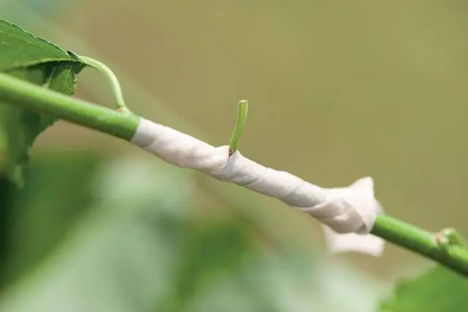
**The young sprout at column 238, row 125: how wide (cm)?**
0.2 cm

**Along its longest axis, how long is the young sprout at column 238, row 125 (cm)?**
1.3 cm

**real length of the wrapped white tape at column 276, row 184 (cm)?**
6.5 cm

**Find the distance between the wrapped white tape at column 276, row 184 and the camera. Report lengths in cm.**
23.6 cm

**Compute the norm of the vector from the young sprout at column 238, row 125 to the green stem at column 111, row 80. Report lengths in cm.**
3.6 cm

